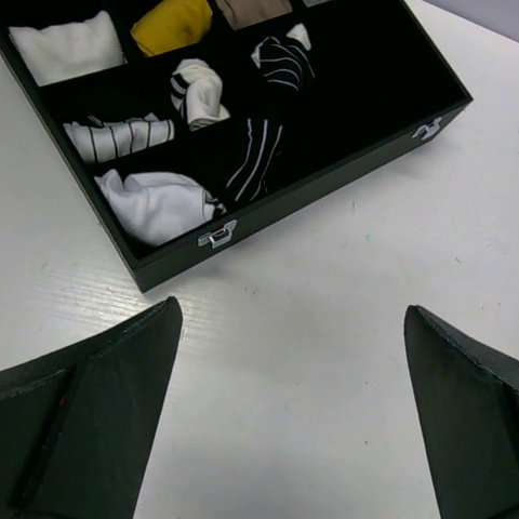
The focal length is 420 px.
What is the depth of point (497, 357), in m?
0.096
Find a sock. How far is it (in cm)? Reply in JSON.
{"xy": [196, 83], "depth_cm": 36.5}
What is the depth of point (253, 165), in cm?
35.8
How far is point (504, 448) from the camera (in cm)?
7.3
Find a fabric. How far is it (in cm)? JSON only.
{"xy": [58, 53], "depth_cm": 33.3}
